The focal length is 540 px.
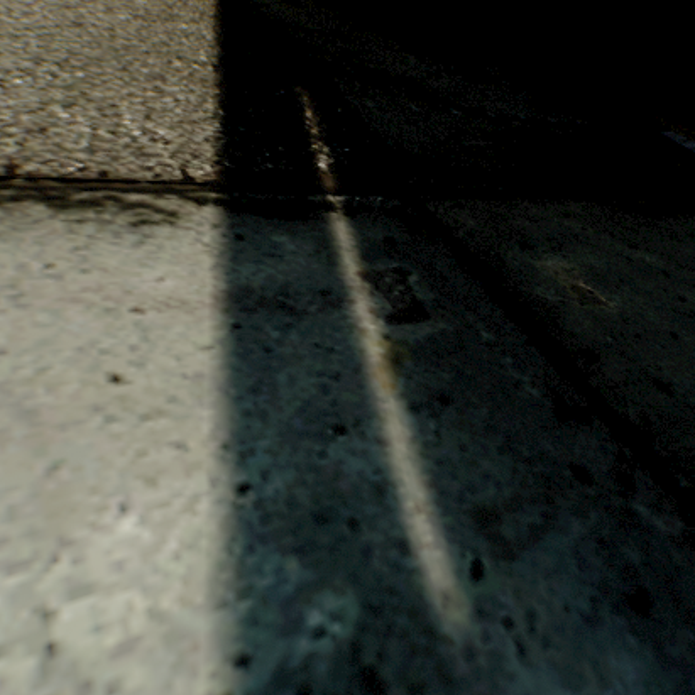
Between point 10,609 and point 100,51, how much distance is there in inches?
130

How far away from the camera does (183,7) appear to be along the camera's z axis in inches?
179

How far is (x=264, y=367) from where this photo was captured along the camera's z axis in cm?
187

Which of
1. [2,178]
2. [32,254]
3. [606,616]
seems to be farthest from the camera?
[2,178]

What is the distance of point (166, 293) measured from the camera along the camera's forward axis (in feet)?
6.70

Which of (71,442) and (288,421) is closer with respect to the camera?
(71,442)

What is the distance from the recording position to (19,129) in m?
2.62

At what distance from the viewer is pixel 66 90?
119 inches

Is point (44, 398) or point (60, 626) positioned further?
point (44, 398)

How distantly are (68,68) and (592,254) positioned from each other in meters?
3.10

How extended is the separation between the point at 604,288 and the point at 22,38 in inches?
137

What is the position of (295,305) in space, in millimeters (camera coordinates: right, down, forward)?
(-189, -152, 2163)

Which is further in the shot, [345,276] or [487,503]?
[345,276]

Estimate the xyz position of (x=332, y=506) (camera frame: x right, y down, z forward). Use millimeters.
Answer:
(-36, 460, 1525)

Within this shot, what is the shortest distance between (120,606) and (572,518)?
1.32 metres

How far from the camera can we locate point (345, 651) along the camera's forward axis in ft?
4.06

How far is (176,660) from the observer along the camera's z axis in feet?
3.82

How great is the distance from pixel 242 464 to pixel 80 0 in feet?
12.7

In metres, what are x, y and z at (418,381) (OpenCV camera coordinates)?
(0.27, 0.14, 2.00)

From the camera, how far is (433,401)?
1.94 meters

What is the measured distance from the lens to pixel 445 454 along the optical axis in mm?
1762

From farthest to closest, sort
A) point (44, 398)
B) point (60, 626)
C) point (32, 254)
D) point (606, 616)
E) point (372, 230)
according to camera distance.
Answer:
point (372, 230), point (32, 254), point (44, 398), point (606, 616), point (60, 626)

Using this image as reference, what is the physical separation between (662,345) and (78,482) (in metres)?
2.60
